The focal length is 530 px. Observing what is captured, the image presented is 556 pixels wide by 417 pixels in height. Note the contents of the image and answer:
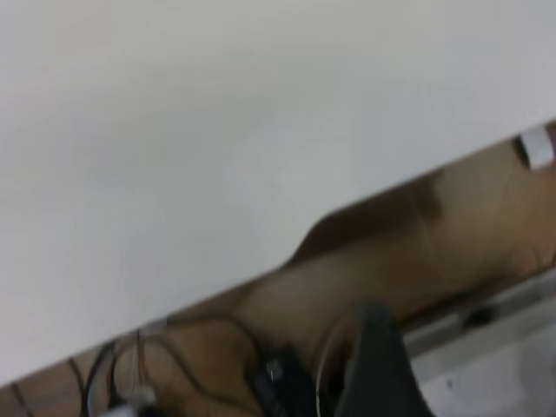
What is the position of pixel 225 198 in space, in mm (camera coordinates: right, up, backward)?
(-49, 14, -440)

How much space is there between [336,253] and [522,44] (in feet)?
3.114

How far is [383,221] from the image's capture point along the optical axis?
1.388 m

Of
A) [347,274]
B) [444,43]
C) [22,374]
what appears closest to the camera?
[22,374]

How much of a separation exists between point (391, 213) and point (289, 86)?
984 mm

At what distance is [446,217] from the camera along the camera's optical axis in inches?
54.81

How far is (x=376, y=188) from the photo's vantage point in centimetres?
44.5

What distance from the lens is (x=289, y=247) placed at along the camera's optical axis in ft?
1.434

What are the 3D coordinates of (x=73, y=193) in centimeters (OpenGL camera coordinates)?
(-17.2, 1.8, -43.7)

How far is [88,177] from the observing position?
43.9cm

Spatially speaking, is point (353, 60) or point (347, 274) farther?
point (347, 274)

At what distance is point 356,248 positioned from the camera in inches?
54.29

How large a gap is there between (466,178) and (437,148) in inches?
39.95

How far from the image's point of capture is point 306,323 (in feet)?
4.467

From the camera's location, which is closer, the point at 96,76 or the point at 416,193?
the point at 96,76

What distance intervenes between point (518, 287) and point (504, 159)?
1.356 ft

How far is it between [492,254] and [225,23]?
1.129 m

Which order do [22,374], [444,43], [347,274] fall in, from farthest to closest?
1. [347,274]
2. [444,43]
3. [22,374]

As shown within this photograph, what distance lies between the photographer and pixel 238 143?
44.5cm

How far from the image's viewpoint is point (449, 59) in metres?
0.459

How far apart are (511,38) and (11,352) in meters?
0.486

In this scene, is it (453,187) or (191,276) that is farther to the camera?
(453,187)

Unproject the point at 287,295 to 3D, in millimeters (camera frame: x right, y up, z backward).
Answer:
(8, -208, -1367)
